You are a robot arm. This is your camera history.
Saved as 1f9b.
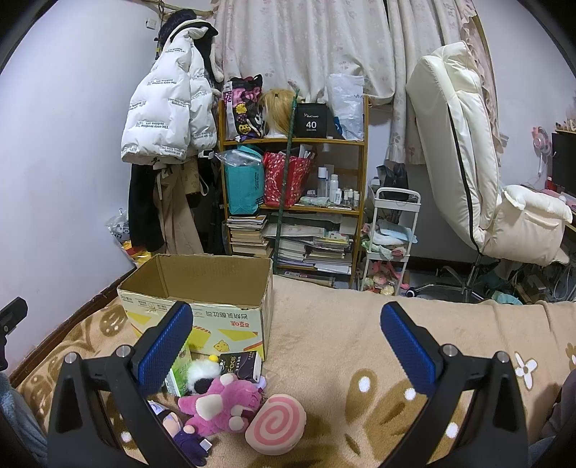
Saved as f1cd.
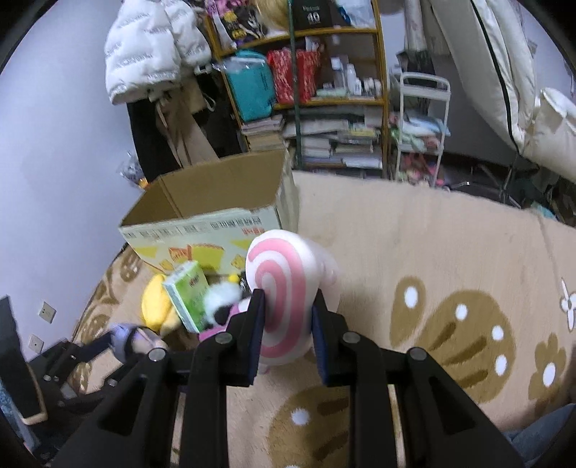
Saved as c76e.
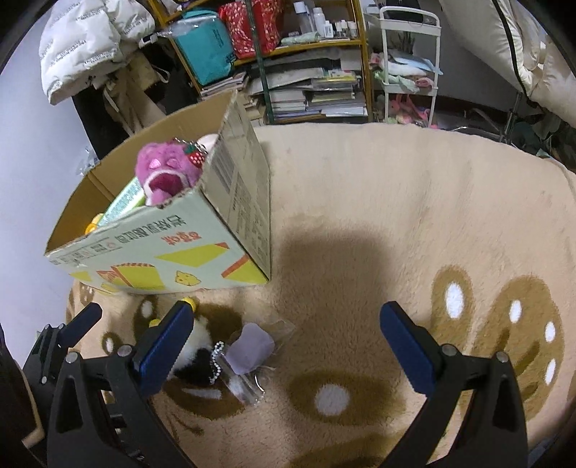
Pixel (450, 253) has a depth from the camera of 16 cm.
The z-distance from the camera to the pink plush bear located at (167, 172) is 13 cm.
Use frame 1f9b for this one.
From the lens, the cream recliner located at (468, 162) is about 48 cm away.
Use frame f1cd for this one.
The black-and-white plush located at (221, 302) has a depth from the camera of 25 cm.
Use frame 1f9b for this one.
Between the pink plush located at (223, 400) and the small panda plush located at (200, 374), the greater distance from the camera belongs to the small panda plush.
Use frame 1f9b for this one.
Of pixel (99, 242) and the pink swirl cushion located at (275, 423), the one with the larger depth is pixel (99, 242).
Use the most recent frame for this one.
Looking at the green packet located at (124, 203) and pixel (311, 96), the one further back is pixel (311, 96).
